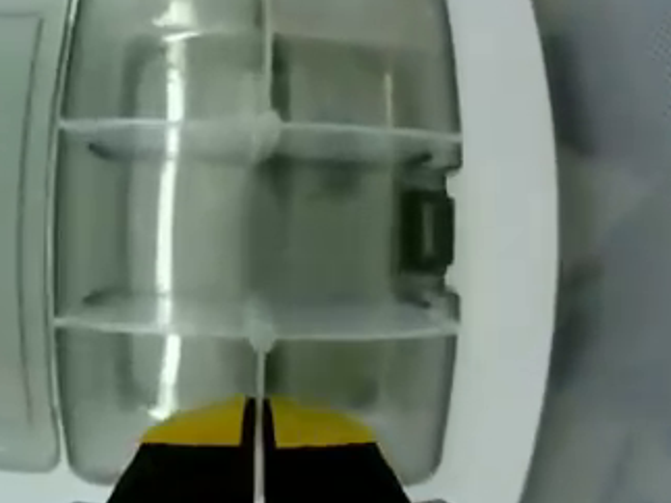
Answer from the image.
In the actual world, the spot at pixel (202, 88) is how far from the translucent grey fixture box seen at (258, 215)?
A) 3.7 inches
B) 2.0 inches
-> B
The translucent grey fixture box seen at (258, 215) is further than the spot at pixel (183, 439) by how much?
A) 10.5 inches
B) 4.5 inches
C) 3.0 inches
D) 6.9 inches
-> C
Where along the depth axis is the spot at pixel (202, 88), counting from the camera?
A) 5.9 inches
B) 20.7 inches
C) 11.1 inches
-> A
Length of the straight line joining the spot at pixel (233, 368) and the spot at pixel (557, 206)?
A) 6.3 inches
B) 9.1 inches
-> A
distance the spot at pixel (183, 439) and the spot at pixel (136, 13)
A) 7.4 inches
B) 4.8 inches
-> B
